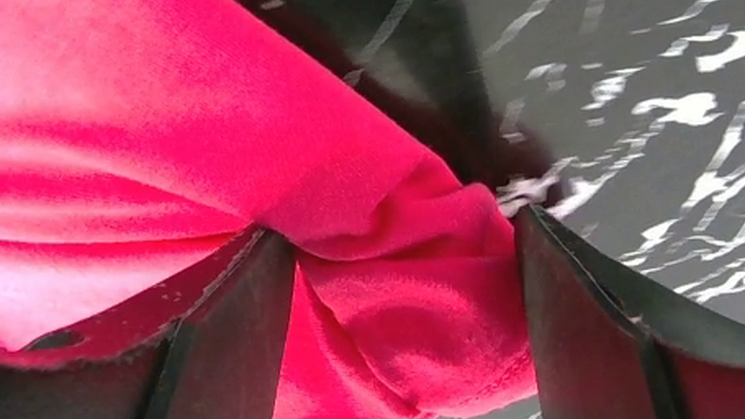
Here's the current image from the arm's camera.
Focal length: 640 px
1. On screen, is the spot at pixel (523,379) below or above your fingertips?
below
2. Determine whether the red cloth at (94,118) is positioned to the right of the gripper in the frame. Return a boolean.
false
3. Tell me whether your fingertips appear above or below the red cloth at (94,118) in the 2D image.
below
